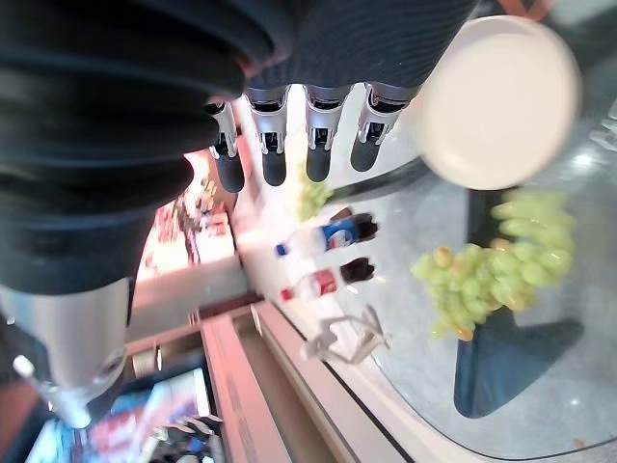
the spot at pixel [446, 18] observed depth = 65mm.
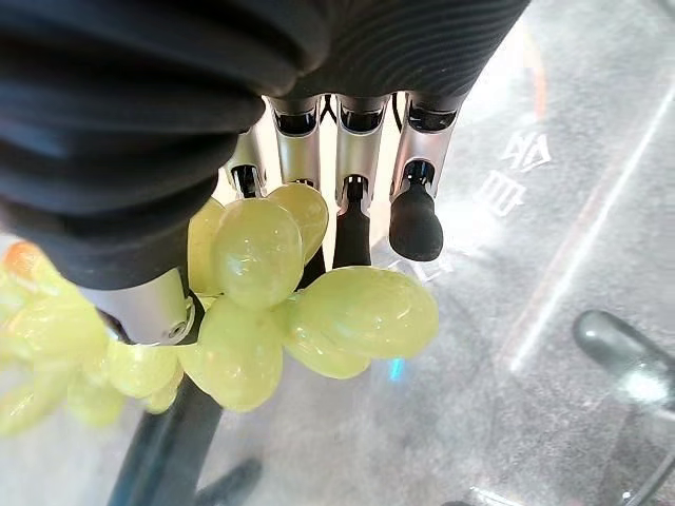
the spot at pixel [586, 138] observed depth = 189mm.
